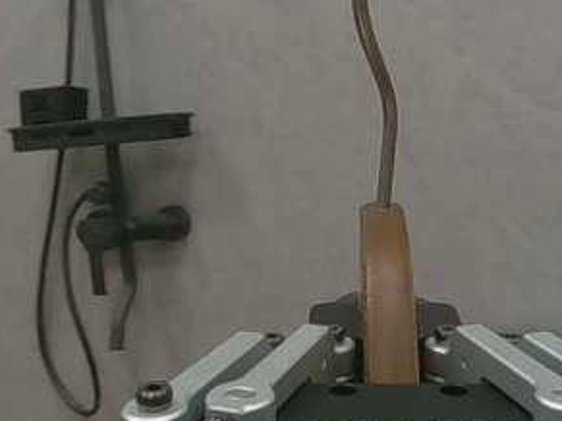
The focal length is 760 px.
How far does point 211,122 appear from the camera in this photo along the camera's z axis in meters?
1.24

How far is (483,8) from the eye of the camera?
3.491 ft

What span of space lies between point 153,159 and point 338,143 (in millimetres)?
320

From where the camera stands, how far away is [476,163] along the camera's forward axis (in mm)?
1105

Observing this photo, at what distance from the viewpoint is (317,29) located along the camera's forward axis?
115.2cm

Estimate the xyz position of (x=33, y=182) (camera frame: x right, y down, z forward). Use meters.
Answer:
(-0.429, -0.051, 1.366)

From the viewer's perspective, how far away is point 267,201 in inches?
48.26

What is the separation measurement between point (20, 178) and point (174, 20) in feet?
1.33

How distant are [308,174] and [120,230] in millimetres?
309

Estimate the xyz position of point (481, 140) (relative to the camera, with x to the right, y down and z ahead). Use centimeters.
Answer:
(29.6, -10.4, 109.6)

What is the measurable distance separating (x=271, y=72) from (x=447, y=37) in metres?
0.28

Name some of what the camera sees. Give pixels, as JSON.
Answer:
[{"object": "hanger", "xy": [389, 300]}]

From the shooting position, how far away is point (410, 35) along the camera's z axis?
3.628ft

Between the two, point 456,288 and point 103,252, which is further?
point 103,252

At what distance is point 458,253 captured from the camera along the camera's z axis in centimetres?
113.6

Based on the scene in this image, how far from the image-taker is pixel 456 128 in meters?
1.11

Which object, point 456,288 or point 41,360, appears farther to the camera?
point 41,360
